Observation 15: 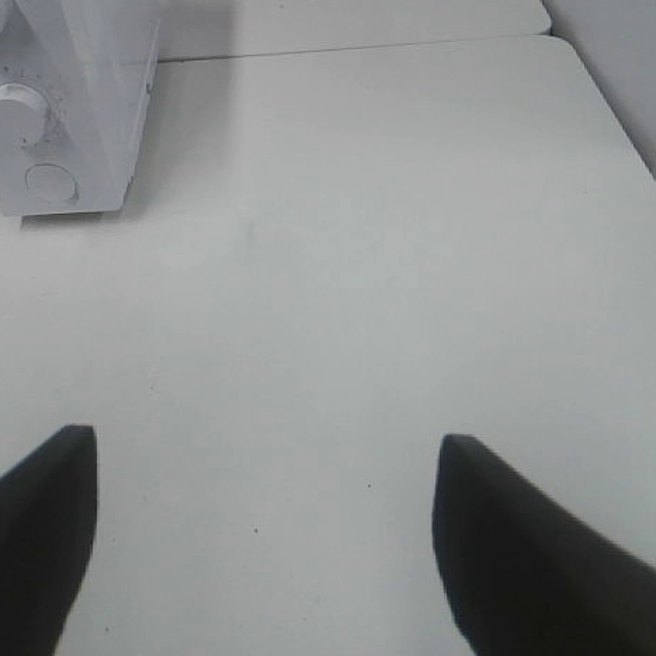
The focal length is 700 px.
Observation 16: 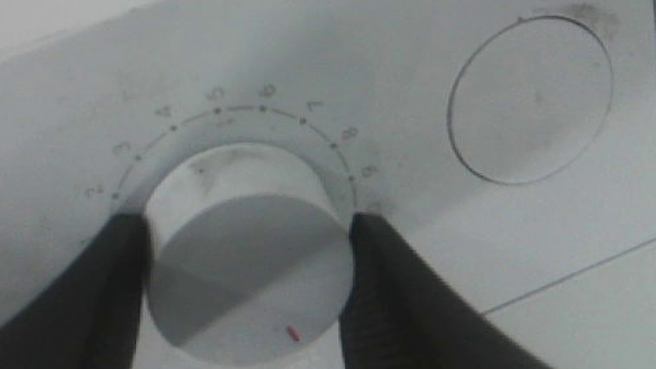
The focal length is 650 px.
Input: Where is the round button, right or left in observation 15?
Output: left
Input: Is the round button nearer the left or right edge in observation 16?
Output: right
